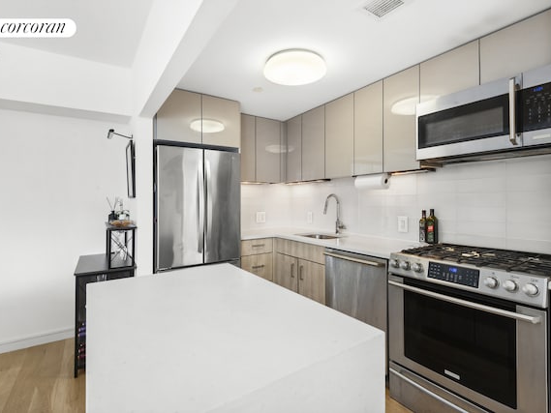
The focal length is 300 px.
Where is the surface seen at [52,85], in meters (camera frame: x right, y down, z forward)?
(-1.73, -0.94, 2.33)

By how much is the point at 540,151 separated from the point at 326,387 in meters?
1.95

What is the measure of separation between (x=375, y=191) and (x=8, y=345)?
3.51m

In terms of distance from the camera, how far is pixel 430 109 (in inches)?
80.2

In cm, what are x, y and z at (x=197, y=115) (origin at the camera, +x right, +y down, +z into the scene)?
(-74, -86, 281)

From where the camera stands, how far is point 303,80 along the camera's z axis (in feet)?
6.86

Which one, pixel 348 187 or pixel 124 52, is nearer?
pixel 124 52

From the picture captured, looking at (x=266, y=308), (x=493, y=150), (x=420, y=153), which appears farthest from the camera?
(x=420, y=153)

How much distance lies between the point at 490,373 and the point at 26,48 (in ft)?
12.0

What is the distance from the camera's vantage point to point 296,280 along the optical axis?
9.69ft

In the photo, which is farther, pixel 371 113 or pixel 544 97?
pixel 371 113

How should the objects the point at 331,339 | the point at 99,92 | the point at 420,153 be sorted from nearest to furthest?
the point at 331,339 < the point at 420,153 < the point at 99,92

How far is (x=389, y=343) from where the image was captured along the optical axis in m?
1.99

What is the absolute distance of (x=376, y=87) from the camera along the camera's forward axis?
99.2 inches

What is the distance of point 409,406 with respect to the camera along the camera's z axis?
6.10 ft

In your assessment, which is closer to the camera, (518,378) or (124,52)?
(518,378)

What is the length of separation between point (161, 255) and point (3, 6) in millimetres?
1871

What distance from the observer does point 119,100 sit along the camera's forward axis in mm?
2558

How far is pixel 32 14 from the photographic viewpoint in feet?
5.98

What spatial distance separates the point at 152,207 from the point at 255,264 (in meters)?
1.20

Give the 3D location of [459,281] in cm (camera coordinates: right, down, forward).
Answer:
(100, 41, 159)

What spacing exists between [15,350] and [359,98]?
372 centimetres

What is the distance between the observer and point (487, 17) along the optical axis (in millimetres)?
1680
